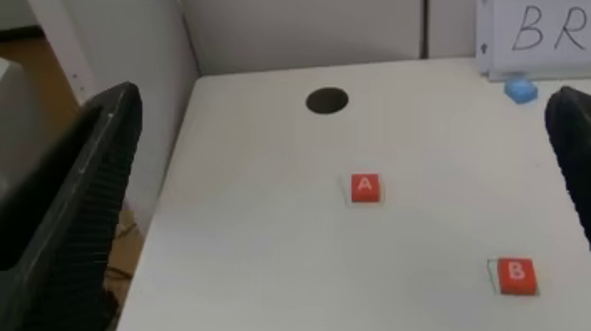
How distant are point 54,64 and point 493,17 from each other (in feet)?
6.784

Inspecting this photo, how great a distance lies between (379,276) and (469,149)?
20.5 cm

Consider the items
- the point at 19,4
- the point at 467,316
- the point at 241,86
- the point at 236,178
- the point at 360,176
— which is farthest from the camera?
the point at 19,4

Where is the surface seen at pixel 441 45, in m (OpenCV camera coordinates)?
(0.208, -0.171, 0.761)

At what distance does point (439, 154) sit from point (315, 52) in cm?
25.5

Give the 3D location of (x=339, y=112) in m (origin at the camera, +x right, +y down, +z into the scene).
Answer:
(0.058, -0.071, 0.718)

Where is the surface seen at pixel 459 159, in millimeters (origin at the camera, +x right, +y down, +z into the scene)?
(191, -7, 629)

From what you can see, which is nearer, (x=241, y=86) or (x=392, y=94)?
(x=392, y=94)

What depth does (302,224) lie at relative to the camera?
1.945 feet

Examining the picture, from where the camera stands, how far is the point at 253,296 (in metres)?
0.537

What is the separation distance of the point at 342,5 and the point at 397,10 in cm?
7.6

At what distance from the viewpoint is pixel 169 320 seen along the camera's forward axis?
53.1 centimetres

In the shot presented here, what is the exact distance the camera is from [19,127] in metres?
1.458

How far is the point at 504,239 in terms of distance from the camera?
54.5 centimetres

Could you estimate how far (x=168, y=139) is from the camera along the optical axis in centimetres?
69.9

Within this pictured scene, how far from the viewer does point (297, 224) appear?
594 mm

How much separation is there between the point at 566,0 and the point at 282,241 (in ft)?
1.570

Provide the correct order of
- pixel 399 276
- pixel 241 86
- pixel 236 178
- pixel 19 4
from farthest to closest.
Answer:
pixel 19 4 → pixel 241 86 → pixel 236 178 → pixel 399 276

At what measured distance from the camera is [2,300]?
7.4 cm

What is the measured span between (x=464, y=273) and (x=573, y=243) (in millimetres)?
113

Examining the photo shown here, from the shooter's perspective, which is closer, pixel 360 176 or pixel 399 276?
pixel 399 276

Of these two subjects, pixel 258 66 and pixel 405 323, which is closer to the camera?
pixel 405 323

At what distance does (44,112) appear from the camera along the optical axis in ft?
5.207
